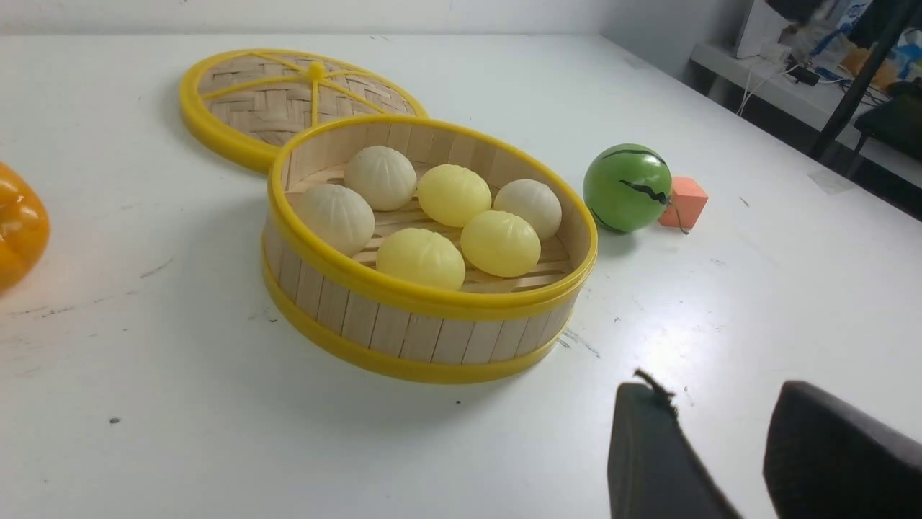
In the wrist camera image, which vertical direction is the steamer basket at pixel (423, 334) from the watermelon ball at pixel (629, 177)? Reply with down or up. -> down
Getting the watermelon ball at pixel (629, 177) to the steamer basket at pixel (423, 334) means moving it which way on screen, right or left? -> left
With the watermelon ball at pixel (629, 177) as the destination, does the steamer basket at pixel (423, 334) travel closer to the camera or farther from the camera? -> farther
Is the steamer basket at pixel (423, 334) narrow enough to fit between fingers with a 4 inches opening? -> no
